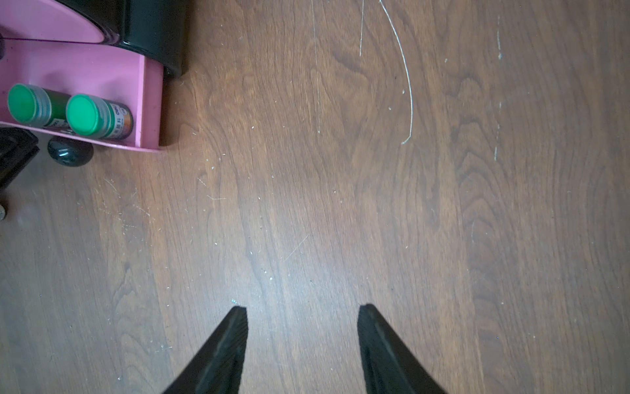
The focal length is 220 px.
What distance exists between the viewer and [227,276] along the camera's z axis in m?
0.22

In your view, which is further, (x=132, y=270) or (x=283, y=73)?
(x=132, y=270)

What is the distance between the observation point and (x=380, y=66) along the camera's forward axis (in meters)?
0.18

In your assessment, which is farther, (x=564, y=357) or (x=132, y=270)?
(x=132, y=270)

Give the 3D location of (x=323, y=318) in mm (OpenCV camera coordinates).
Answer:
(16, 108, 206)

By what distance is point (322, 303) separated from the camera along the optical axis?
0.20 metres

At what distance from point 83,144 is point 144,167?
5.3 cm

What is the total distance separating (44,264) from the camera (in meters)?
0.26

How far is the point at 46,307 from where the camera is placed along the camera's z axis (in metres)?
0.26

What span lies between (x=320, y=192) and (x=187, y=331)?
197 millimetres

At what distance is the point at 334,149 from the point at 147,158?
0.19 meters

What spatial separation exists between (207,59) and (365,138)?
164 mm

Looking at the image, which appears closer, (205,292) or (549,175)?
(549,175)

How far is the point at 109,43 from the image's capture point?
16.5cm

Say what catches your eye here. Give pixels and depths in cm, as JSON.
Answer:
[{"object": "drawer", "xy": [149, 102], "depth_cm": 19.8}]

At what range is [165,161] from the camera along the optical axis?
22.5 centimetres

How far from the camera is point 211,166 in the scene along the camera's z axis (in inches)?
8.55

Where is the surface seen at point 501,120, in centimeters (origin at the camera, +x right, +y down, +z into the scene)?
(15.2, -5.4, 17.1)
